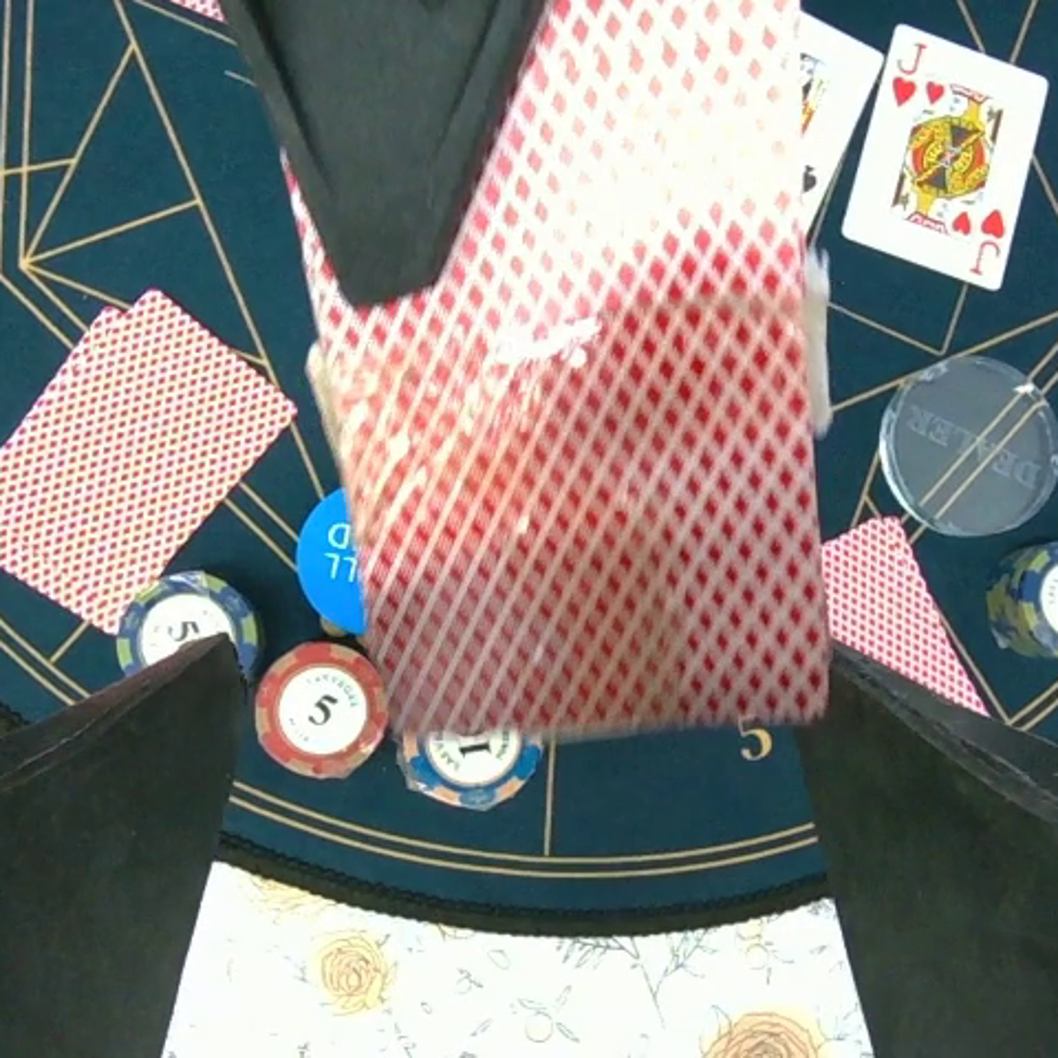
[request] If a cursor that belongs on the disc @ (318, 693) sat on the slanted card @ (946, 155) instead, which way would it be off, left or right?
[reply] Right.
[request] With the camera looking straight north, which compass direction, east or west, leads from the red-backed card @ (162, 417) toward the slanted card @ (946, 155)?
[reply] East.
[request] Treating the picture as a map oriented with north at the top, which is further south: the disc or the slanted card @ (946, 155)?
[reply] The disc.
